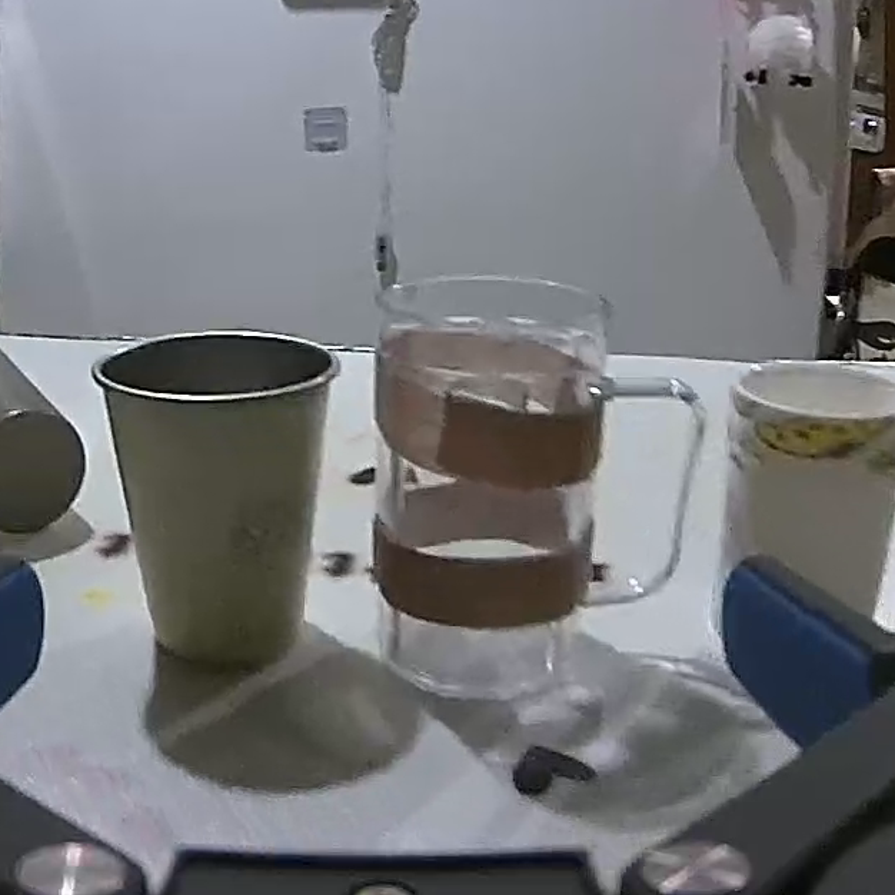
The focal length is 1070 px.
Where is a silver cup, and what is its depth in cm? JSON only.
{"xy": [213, 418], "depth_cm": 31.2}
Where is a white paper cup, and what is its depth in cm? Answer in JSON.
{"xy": [817, 443], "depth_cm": 29.9}
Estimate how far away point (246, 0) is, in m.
1.283
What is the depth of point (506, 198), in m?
1.297
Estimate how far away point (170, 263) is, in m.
1.359
